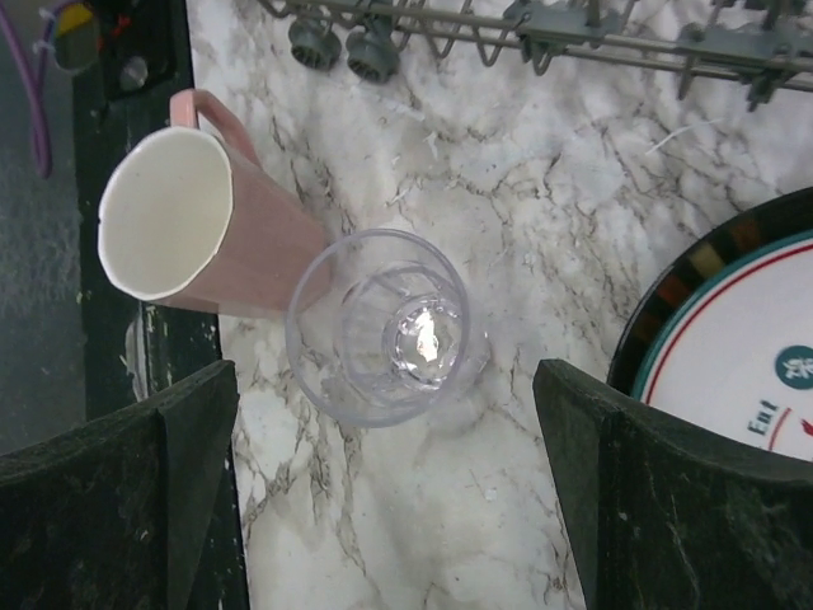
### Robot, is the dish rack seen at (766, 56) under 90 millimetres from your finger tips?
No.

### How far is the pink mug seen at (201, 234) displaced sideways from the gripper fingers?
Approximately 10.8 centimetres left.

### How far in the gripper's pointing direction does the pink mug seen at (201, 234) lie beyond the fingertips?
13.2 centimetres forward.

